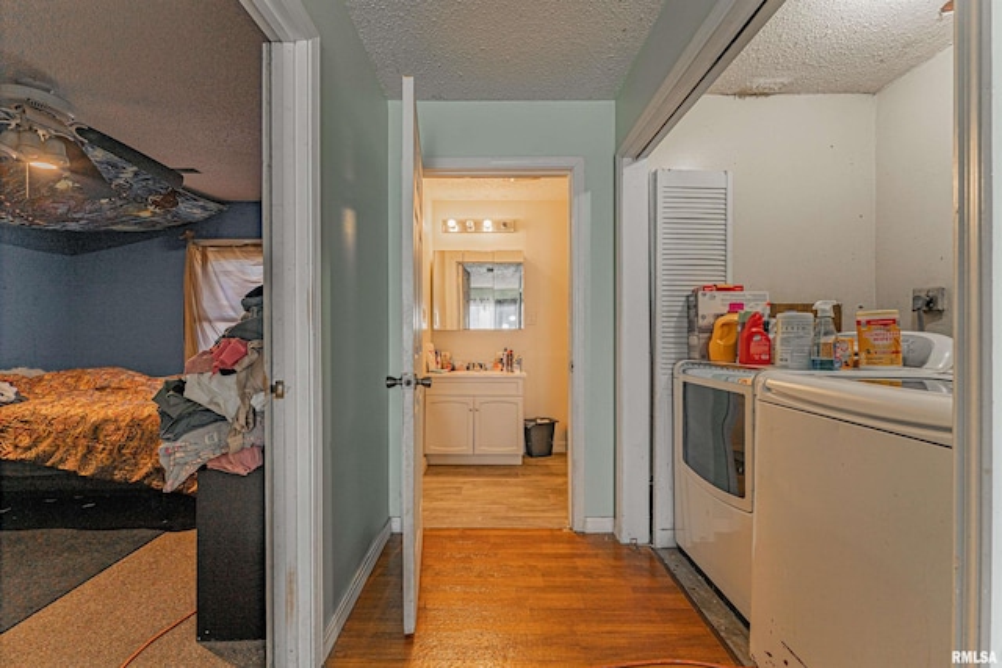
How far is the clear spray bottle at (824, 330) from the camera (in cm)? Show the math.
Endpoints: (826, 300), (826, 370)
Real span ≈ 27.4 cm
Span in the image = 370 − 300 = 70 px
Focal length ≈ 510 px
Depth = focal length × real span ÷ span in the image = 510 × 27.4 ÷ 70 = 199.6 cm
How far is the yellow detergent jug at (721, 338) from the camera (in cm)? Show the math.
Endpoints: (725, 313), (721, 363)
Real span ≈ 23.6 cm
Span in the image = √((725 − 721)² + (363 − 313)²) = 50 px
Depth = focal length × real span ÷ span in the image = 510 × 23.6 ÷ 50 = 240.7 cm
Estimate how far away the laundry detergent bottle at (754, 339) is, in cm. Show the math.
Endpoints: (755, 311), (755, 367)
Real span ≈ 24.5 cm
Span in the image = 367 − 311 = 56 px
Depth = focal length × real span ÷ span in the image = 510 × 24.5 ÷ 56 = 223.1 cm
